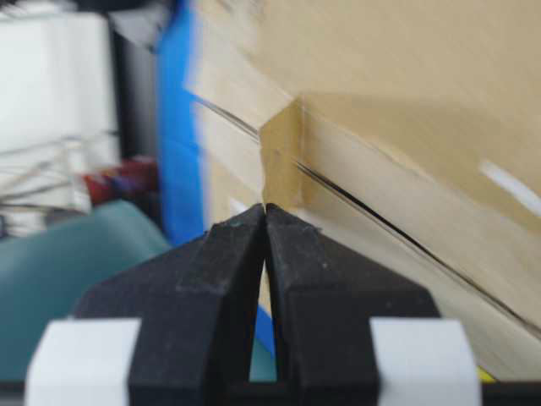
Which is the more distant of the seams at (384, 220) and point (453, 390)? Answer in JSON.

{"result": "seams at (384, 220)"}

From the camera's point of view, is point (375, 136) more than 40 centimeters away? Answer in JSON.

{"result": false}

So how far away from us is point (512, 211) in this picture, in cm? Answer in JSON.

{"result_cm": 12.9}

